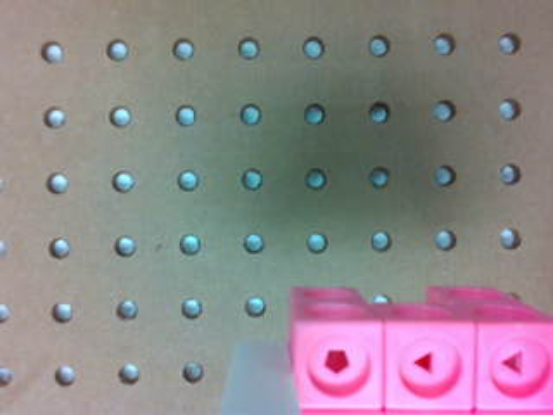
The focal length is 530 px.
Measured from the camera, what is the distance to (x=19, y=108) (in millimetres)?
206

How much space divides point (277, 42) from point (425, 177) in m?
0.08

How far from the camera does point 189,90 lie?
8.12 inches

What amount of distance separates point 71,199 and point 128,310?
0.160 ft

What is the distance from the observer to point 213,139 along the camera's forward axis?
0.680 ft

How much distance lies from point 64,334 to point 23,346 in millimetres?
17

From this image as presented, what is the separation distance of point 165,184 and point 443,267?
11.4 centimetres

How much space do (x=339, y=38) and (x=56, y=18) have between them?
0.11 metres

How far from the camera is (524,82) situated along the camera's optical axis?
0.680 ft

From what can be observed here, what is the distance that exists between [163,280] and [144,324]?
0.02 metres

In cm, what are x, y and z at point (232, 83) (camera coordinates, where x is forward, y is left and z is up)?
(20.6, 1.8, 4.8)

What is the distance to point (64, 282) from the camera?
8.25 inches

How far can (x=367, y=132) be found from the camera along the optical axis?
0.681 feet

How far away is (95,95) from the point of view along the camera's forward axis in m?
0.21

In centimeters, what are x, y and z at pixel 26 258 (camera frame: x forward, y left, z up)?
(20.9, 9.8, -2.0)

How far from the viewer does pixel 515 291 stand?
0.21 meters

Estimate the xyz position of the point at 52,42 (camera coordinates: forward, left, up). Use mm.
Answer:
(206, 87, 63)

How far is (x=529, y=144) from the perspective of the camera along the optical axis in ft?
0.68
